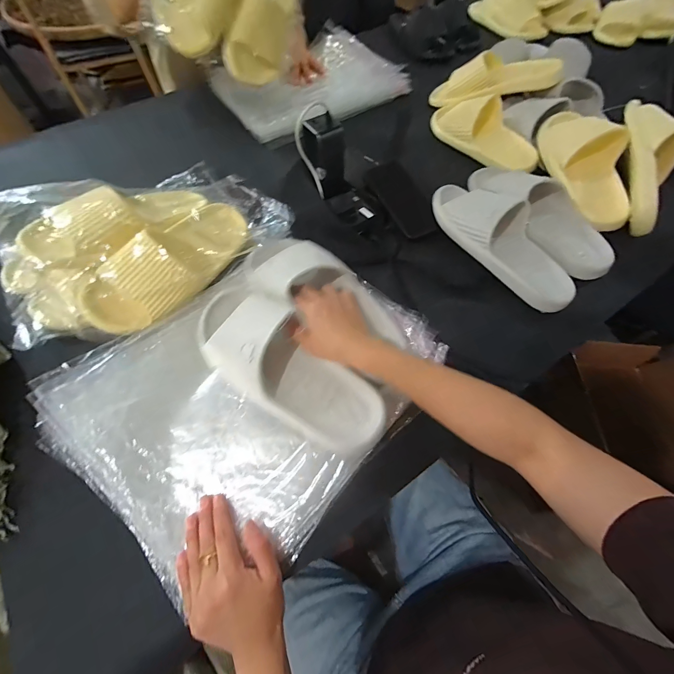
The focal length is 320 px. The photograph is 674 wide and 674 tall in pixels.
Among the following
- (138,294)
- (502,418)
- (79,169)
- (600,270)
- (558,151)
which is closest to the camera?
(502,418)

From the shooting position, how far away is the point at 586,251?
509mm

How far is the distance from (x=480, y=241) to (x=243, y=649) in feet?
1.844

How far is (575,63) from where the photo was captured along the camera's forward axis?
30.25 inches

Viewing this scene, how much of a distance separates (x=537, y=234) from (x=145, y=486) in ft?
2.111

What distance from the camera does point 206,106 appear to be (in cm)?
83.6

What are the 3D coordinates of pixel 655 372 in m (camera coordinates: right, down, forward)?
(0.936, 0.103, 0.943)

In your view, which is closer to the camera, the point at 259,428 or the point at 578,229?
the point at 259,428

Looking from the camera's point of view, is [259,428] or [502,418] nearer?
[502,418]

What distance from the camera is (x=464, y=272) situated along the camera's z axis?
0.493 meters

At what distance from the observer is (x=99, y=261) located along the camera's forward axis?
405 mm

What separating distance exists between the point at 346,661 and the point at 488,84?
3.523ft

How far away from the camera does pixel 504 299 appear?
48.0 cm

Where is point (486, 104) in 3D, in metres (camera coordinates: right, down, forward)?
(0.294, -0.458, 0.631)

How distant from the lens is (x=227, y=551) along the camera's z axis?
31.8 cm

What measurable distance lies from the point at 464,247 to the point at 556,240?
0.485 feet

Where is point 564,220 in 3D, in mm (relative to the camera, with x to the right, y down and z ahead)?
(373, -192, 528)

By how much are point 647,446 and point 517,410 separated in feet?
2.920

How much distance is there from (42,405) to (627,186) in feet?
2.990

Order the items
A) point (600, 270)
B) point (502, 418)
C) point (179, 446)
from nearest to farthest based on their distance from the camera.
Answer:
point (502, 418), point (179, 446), point (600, 270)

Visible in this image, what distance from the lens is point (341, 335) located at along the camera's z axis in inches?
14.95

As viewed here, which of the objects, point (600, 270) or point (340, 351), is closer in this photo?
point (340, 351)

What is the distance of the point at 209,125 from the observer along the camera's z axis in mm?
845
